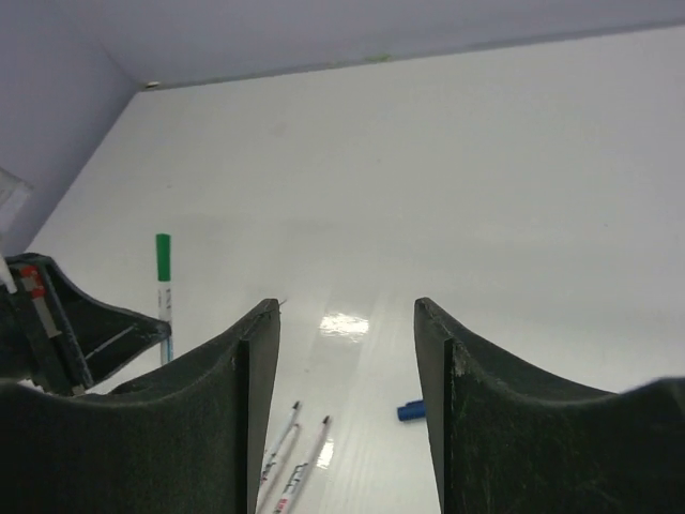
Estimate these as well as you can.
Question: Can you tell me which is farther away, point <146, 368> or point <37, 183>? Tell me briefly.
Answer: It would be point <37, 183>.

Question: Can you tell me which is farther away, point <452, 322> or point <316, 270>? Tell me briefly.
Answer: It would be point <316, 270>.

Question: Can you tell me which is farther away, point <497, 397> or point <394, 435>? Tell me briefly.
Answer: It would be point <394, 435>.

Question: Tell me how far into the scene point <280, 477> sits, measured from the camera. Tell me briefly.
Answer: 0.333 meters or so.

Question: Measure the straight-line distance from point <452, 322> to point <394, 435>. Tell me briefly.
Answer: About 0.236 meters.

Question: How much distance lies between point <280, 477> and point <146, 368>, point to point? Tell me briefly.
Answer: approx 0.200 meters

